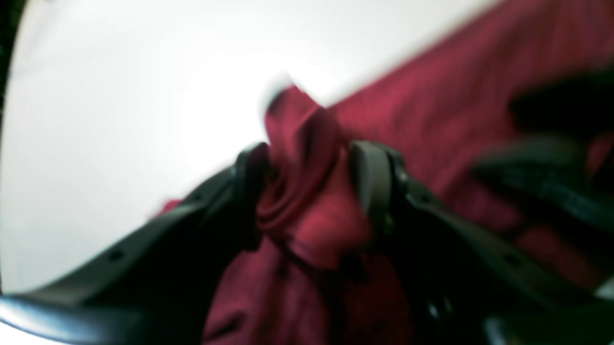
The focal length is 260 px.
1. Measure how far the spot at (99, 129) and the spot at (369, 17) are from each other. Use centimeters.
Approximately 34.6 centimeters
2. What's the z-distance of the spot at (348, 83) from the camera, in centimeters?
Approximately 19.9 centimeters
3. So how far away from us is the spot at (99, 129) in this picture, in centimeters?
Approximately 32.8 centimeters
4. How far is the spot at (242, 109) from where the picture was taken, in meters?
Approximately 0.236 meters
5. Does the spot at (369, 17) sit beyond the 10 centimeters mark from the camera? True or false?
True
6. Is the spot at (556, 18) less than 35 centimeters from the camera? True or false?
True
